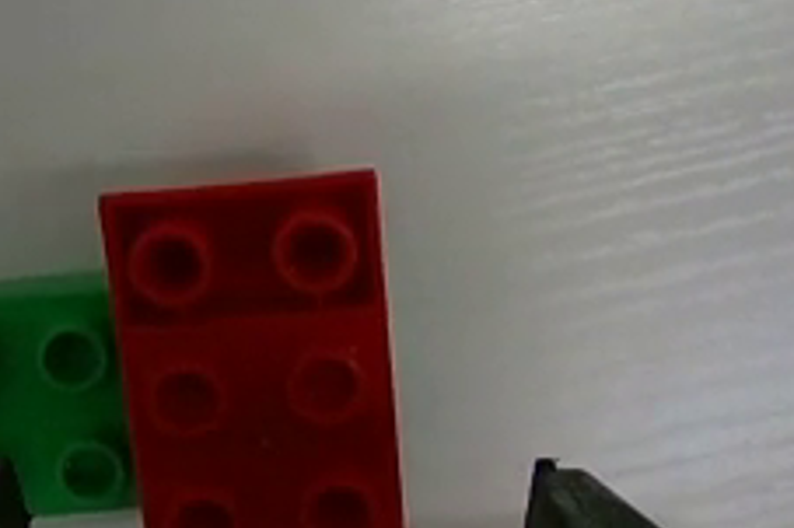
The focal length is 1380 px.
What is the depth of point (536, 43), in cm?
17.8
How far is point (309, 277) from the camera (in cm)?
15.5
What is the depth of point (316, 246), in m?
0.157
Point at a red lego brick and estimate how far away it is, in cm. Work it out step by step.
Location: (243, 284)
Endpoints: (132, 440), (393, 416)
Apparent span = √((393 - 132)² + (440 - 416)²) = 262 px
Physical span ≈ 3.1 cm
Depth = focal length × physical span / apparent span = 1380 × 3.1 / 262 = 16.3 cm
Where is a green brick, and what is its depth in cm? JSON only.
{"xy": [5, 361], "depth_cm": 17.8}
